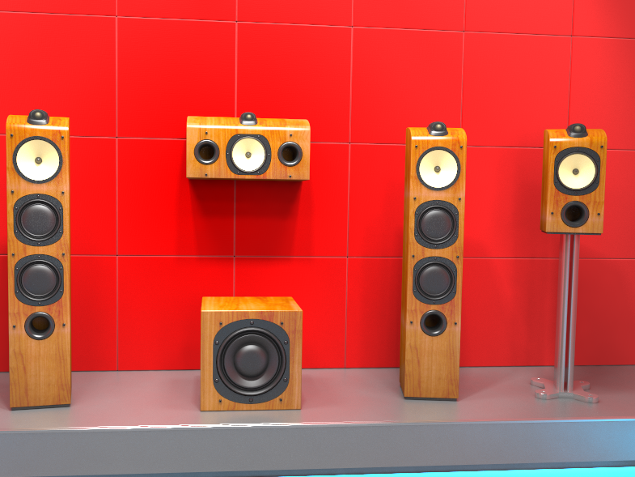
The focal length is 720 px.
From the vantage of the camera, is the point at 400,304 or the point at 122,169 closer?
the point at 122,169

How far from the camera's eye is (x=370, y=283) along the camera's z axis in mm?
3204

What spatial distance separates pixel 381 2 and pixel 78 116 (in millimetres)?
1382

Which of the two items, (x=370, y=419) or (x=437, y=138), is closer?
(x=370, y=419)

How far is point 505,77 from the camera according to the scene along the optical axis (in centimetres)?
324

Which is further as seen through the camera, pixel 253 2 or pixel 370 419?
pixel 253 2

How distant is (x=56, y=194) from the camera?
247 centimetres

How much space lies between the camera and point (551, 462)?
2.74 meters

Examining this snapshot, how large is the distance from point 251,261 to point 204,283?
22 cm

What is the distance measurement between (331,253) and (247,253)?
0.37m

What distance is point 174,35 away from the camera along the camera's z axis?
3019 millimetres

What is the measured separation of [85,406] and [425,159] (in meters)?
1.53

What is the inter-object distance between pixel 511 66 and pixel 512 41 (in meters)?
0.11

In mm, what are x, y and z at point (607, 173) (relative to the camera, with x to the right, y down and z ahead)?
(1324, -296, 3334)

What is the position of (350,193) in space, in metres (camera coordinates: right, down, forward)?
(0.15, -0.20, 3.17)

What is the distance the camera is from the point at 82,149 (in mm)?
2992

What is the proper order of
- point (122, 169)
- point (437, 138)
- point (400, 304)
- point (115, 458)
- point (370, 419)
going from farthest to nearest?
point (400, 304), point (122, 169), point (437, 138), point (370, 419), point (115, 458)

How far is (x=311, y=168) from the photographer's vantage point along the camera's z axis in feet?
10.3

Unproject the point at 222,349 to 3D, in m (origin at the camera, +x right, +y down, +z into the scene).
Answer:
(-0.33, 0.39, 2.51)

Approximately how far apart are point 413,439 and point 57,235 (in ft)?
4.66

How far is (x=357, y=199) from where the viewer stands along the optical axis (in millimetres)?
3174

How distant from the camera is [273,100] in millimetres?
3095

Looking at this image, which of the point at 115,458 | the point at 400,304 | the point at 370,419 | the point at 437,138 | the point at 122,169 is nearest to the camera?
the point at 115,458
